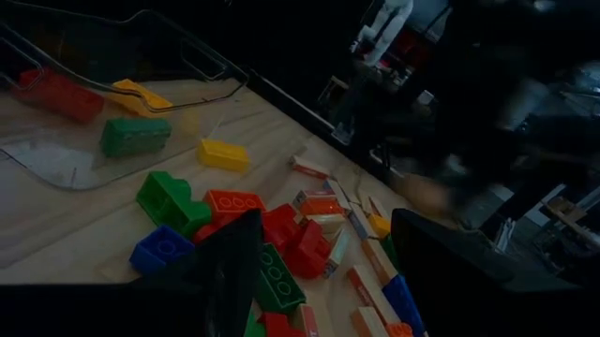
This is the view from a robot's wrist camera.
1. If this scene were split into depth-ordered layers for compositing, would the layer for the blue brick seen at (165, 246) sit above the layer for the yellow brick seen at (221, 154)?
Yes.
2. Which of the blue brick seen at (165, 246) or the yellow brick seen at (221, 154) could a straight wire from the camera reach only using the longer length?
The yellow brick.
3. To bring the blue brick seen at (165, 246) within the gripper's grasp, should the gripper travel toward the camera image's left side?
Yes.
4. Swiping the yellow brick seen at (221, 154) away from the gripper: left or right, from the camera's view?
Left.
